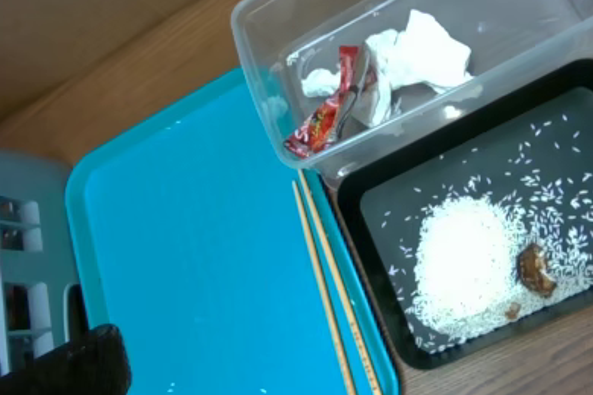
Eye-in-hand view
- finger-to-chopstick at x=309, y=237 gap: 41.0cm
